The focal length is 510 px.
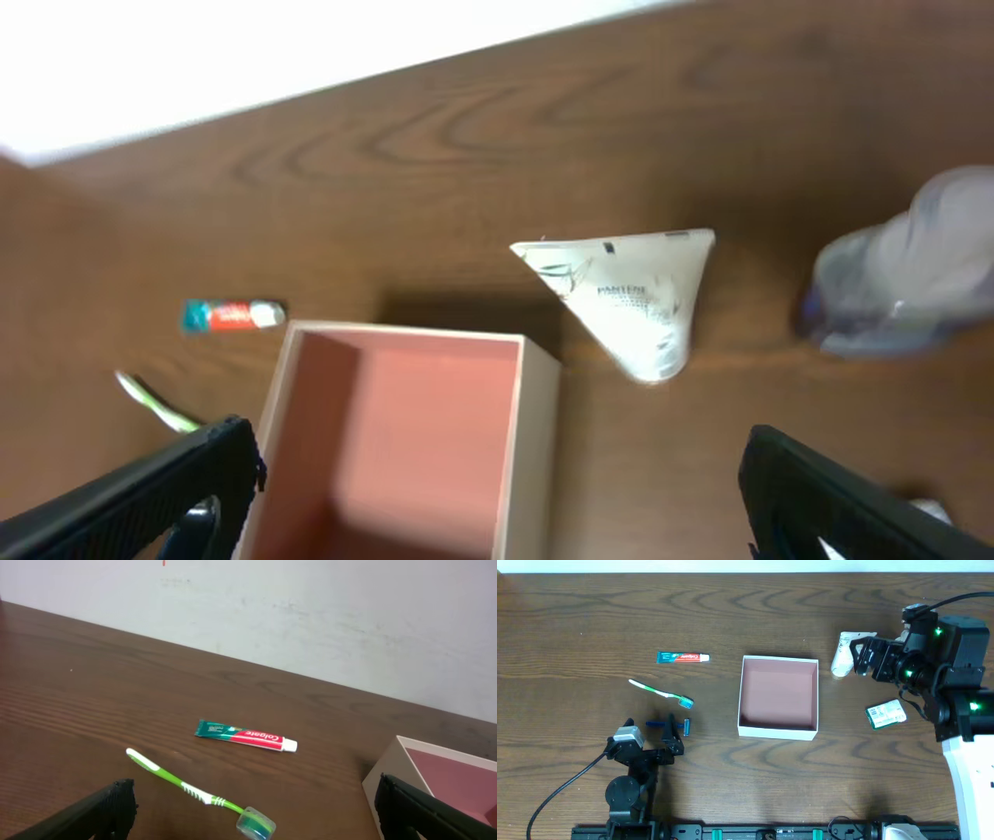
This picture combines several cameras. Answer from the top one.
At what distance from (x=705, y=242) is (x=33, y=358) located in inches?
32.79

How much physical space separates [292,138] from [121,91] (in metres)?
0.26

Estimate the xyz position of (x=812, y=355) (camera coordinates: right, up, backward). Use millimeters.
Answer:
(213, -52, -333)

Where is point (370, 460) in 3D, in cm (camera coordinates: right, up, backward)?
(-10.3, -15.5, -42.5)

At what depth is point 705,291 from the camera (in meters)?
0.37

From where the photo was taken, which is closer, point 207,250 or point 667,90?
point 667,90

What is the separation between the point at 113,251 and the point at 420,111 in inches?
18.53

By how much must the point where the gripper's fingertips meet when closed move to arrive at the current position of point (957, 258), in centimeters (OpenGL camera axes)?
(18.9, 4.2, -10.8)

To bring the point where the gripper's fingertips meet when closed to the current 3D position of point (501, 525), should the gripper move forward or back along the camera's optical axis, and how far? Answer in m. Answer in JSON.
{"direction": "forward", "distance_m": 0.186}

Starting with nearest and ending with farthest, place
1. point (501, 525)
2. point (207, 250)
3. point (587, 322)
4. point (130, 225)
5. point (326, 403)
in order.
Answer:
1. point (587, 322)
2. point (501, 525)
3. point (326, 403)
4. point (207, 250)
5. point (130, 225)

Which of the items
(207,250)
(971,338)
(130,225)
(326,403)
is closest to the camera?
(971,338)

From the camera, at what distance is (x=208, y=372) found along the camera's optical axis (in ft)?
1.74

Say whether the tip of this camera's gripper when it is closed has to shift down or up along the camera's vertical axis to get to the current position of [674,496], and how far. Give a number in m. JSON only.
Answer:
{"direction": "down", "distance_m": 0.112}

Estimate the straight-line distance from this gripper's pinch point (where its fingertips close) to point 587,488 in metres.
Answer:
0.29

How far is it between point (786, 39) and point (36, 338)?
93.3cm

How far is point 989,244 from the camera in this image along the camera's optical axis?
0.19 metres

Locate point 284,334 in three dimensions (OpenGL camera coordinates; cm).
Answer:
(-21.2, -5.7, -51.0)

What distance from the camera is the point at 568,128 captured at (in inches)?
18.35

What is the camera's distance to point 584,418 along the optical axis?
37.4cm

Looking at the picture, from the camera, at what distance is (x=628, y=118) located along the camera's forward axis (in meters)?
0.45

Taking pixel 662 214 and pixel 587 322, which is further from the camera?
pixel 662 214

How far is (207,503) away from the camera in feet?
0.27

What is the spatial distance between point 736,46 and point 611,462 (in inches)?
14.25

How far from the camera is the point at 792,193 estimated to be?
0.37 meters

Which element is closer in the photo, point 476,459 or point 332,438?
point 476,459

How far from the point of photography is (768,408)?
333 millimetres

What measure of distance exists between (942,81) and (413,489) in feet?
1.63
